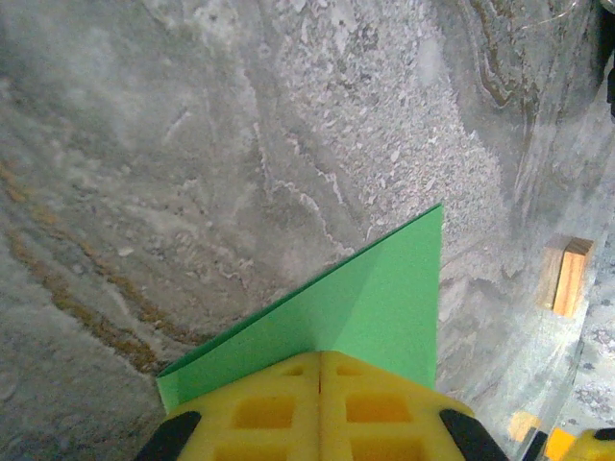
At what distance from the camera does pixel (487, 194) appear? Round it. 6 in.
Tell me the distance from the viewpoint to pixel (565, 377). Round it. 20 in.
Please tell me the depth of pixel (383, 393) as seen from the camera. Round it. 3 in.
